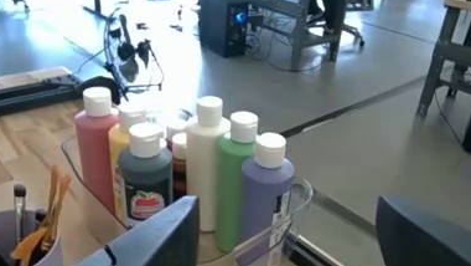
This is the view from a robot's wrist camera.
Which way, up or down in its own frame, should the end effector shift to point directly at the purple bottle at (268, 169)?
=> down
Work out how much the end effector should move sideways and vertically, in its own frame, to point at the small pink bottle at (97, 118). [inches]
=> left by 7.1 inches; down by 2.5 inches
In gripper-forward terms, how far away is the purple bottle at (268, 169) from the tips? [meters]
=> 0.240 meters
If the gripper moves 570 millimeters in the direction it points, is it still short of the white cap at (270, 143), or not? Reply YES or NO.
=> NO
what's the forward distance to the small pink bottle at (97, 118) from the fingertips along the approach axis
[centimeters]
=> 30.8 centimeters
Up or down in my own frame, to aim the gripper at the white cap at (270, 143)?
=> down
